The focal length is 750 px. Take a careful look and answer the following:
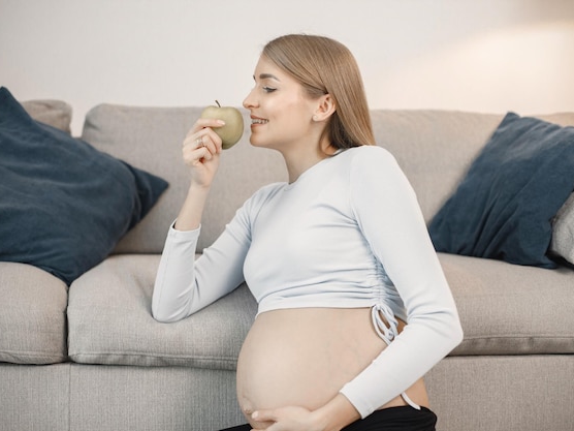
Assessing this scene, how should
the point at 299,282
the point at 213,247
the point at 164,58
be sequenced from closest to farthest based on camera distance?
the point at 299,282 → the point at 213,247 → the point at 164,58

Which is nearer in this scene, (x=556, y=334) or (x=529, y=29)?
(x=556, y=334)

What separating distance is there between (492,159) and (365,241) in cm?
110

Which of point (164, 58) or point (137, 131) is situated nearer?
point (137, 131)

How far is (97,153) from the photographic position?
236 cm

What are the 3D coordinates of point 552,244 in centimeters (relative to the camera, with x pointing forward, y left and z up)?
(204, -73, -8)

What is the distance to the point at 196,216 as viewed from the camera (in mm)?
1615

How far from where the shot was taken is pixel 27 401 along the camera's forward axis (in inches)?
65.9

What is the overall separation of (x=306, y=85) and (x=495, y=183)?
95 cm

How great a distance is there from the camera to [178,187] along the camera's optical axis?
2441 mm

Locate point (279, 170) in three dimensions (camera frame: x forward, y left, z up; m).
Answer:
(2.48, 0.03, 0.15)

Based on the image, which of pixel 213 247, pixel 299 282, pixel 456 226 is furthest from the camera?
pixel 456 226

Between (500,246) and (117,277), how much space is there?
3.53 ft

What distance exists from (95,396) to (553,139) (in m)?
1.46

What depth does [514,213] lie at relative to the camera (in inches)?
83.0

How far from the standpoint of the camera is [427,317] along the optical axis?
128 centimetres

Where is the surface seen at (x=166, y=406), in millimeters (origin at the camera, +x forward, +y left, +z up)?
(1702, 272, -433)

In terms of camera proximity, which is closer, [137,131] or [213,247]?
[213,247]

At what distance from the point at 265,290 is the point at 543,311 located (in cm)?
77

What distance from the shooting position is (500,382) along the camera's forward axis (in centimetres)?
184

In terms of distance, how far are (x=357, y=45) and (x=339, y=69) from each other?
168cm

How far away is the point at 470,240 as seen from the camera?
7.35ft

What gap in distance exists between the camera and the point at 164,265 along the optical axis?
1.64 meters
